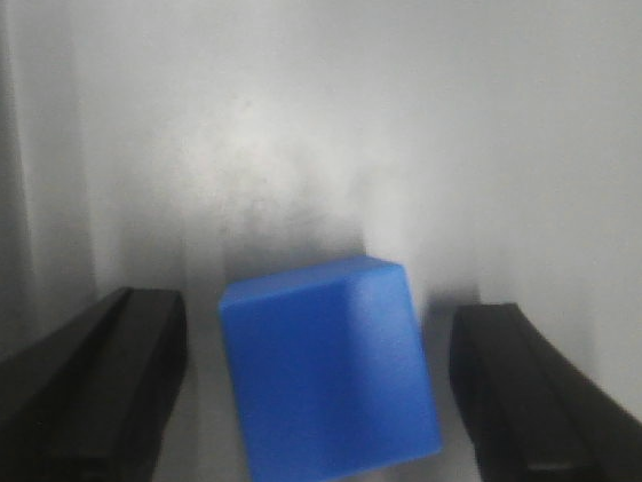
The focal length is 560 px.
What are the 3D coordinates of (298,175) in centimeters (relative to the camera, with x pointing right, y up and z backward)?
(-0.6, 1.6, -13.9)

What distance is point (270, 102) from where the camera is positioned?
0.138 meters

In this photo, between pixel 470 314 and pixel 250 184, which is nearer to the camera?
pixel 470 314

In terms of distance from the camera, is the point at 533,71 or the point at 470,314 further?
the point at 533,71

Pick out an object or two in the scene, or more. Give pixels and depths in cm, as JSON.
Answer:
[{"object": "blue block", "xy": [327, 384], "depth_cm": 10.8}]

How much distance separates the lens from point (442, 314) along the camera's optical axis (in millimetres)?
141

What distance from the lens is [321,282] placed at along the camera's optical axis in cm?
10.9

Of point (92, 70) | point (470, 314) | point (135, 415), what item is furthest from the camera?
point (92, 70)

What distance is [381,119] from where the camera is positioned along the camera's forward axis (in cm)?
13.9

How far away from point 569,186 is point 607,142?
15mm

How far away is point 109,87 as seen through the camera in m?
0.134

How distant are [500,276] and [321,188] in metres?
0.049

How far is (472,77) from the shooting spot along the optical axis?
140 millimetres

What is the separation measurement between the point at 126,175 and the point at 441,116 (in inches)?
3.08

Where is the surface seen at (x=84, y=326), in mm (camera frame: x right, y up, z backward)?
(-40, -14, -97)

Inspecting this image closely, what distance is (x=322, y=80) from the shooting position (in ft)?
0.455

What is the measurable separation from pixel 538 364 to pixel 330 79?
0.267 ft

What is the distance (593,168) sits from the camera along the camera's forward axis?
142 millimetres
